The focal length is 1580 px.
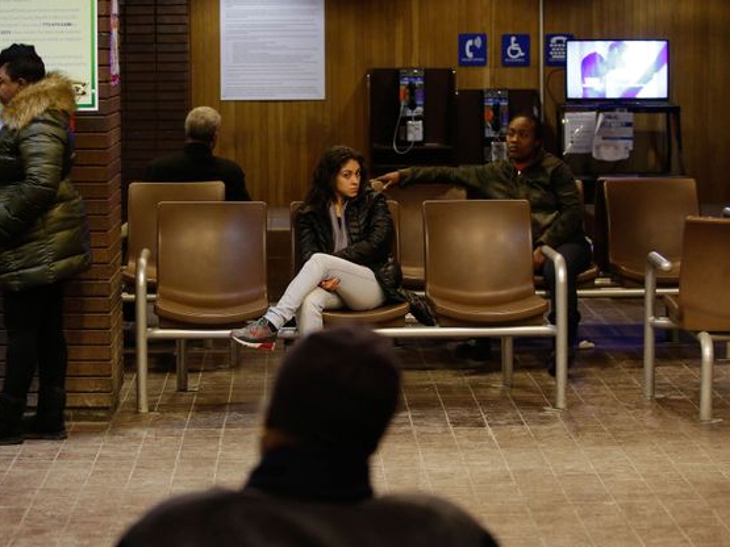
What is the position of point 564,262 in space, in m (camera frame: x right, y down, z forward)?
(0.94, -0.05, 7.43)

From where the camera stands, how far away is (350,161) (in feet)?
23.5

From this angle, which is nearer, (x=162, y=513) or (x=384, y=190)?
(x=162, y=513)

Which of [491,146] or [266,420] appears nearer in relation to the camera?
[266,420]

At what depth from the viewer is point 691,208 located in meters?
8.36

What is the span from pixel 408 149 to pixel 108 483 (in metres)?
6.04

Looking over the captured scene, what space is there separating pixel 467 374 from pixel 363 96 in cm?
461

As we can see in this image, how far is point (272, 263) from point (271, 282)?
0.37ft

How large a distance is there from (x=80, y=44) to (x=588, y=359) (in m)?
3.08

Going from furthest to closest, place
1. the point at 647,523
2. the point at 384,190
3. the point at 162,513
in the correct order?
1. the point at 384,190
2. the point at 647,523
3. the point at 162,513

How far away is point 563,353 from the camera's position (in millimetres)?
6815

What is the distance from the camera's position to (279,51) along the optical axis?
11.8 m

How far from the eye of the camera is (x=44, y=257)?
5989mm

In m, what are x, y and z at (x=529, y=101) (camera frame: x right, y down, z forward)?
(1.20, -1.25, 11.53)

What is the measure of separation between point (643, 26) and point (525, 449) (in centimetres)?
654

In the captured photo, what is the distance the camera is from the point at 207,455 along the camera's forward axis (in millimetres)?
6071

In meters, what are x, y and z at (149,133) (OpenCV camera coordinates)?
(-1.58, -1.03, 11.60)

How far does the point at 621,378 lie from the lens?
7494 millimetres

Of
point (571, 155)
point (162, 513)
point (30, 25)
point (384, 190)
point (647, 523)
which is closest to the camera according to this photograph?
point (162, 513)

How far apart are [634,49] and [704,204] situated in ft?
4.63

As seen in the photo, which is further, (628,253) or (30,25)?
(628,253)

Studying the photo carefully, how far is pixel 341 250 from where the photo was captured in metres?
7.13

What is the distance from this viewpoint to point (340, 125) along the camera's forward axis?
1189 centimetres
